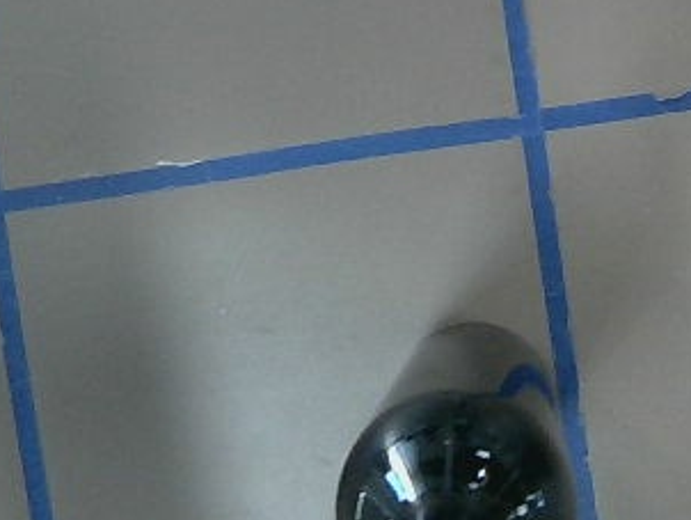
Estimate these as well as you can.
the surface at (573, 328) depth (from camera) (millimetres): 456
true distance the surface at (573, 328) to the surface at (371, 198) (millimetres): 105
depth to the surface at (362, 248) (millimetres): 469
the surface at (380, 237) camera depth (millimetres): 467
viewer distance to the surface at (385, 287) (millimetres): 469
